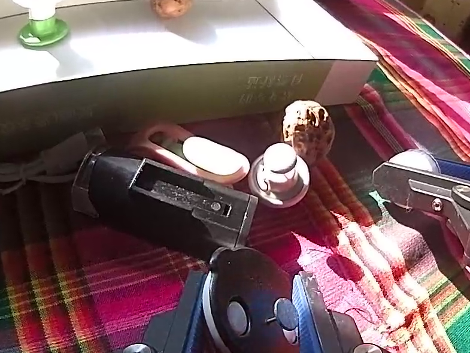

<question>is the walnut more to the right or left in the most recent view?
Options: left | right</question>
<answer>right</answer>
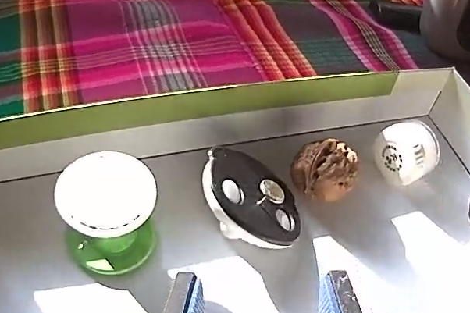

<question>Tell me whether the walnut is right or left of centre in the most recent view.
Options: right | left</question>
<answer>right</answer>
